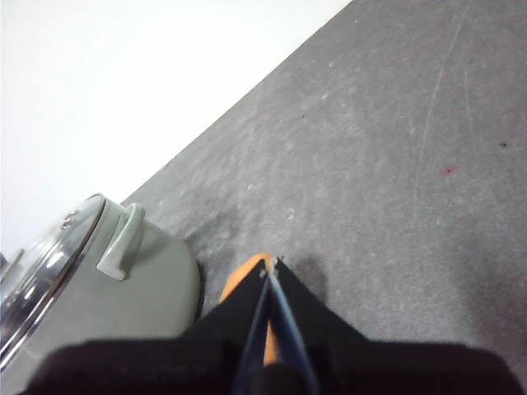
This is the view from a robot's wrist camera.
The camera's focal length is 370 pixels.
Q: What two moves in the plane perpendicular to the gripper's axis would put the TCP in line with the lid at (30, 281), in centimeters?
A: It's 21 cm left and 11 cm down.
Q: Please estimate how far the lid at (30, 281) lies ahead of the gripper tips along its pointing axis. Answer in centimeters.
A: Roughly 16 cm ahead of the tips.
